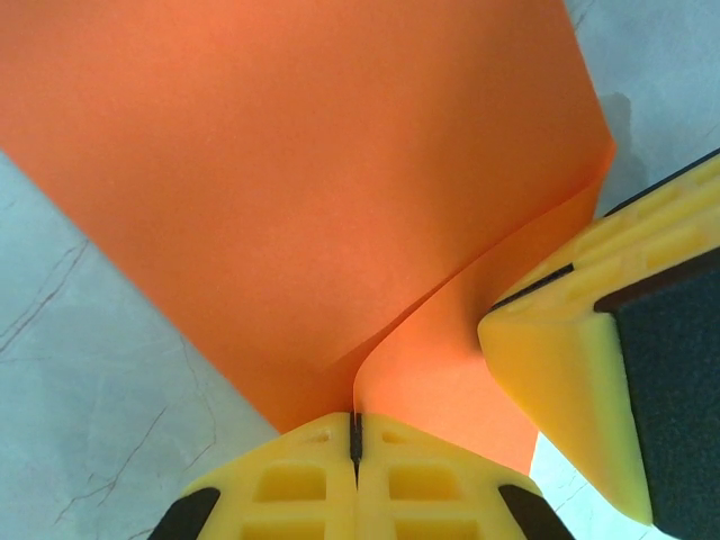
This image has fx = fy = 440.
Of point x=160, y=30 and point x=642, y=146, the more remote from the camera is point x=642, y=146.
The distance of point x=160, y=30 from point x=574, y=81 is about 8.2 centimetres.
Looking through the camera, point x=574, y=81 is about 9.5 centimetres away.
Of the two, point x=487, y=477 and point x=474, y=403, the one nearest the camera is point x=487, y=477.
